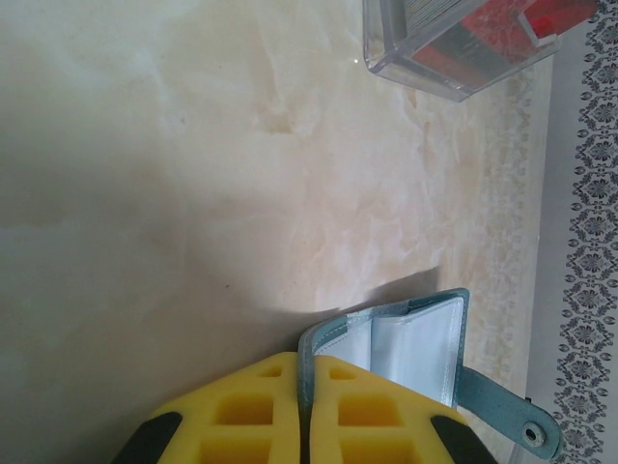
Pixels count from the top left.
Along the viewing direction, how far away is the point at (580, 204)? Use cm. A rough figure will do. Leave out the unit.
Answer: 61
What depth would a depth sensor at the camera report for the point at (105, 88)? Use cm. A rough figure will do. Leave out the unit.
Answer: 6
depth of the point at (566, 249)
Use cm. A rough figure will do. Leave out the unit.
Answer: 62
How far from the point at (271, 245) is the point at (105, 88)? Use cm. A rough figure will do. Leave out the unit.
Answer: 5
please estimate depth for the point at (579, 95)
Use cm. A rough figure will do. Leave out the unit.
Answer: 61
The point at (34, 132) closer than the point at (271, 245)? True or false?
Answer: True
